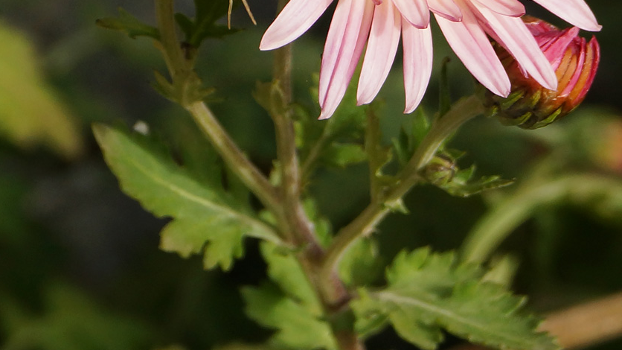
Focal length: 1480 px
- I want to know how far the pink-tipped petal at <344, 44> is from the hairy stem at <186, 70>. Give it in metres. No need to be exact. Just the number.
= 0.02
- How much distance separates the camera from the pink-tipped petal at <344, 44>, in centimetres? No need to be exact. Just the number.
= 15
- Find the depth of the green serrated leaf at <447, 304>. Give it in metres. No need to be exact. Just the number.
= 0.17
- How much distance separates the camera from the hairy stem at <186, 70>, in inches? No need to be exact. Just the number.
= 6
